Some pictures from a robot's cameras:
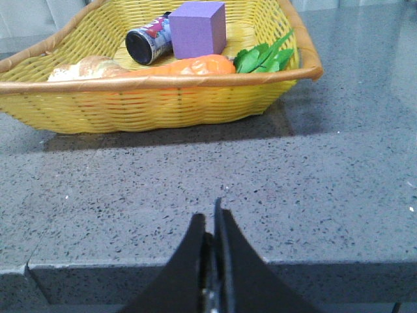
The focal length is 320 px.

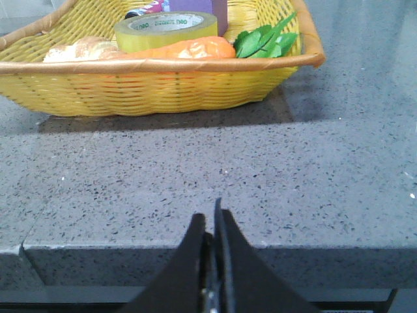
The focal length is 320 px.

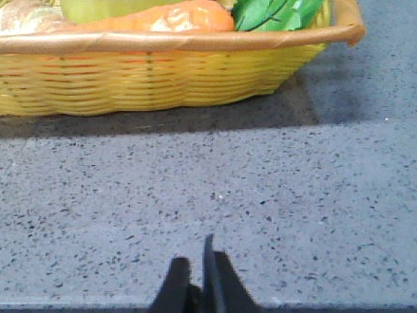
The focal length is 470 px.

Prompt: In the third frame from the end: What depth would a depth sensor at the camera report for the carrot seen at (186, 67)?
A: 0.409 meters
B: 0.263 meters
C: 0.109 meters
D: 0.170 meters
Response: B: 0.263 meters

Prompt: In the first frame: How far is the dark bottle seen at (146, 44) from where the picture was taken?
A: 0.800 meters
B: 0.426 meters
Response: B: 0.426 meters

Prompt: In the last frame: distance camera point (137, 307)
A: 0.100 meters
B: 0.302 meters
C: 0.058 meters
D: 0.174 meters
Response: D: 0.174 meters

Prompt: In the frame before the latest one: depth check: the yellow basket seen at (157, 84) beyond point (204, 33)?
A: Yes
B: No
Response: B: No

